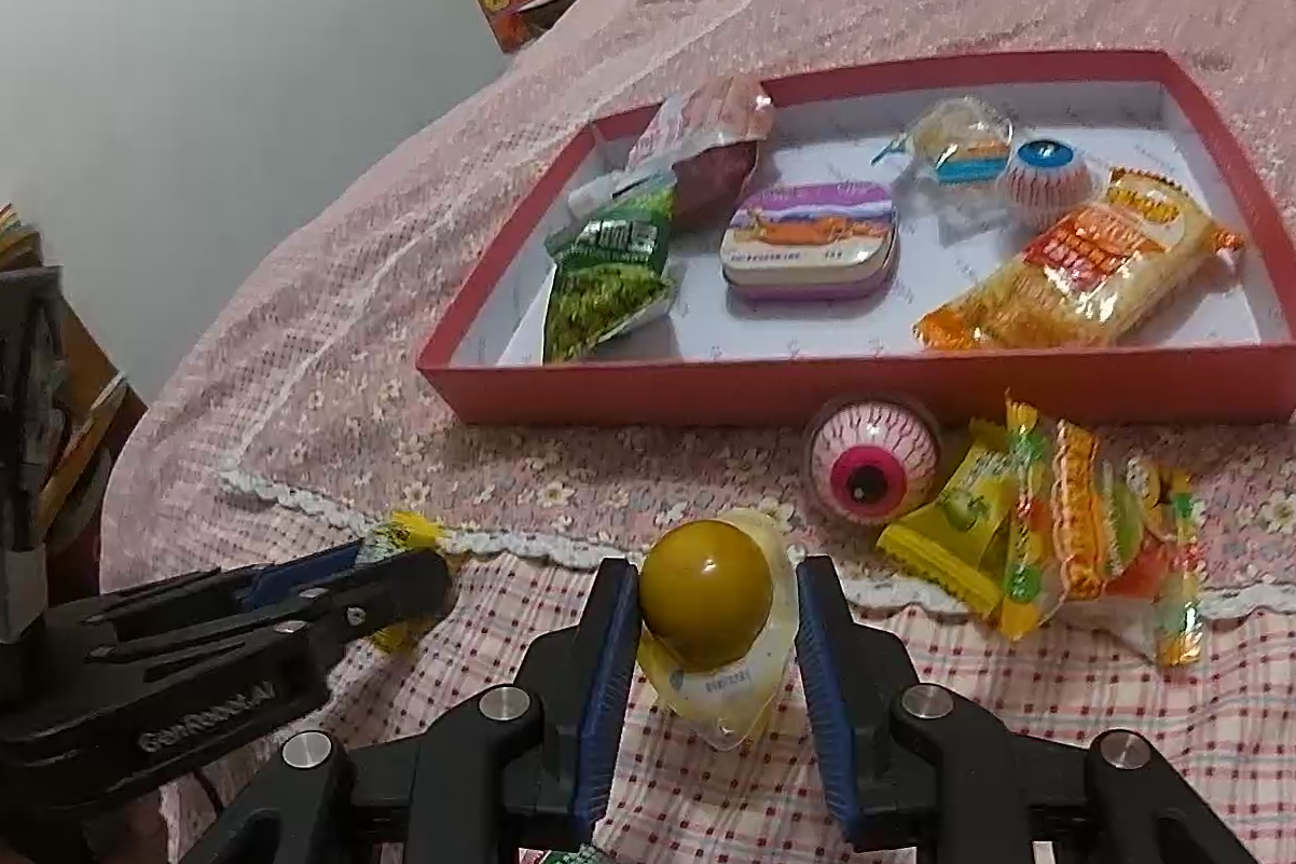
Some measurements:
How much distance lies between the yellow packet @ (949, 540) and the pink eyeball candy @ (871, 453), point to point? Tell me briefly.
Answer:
Around 1.1 in, point to point.
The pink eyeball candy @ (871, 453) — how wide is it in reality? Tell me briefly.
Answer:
Best guess: 1.2 in.
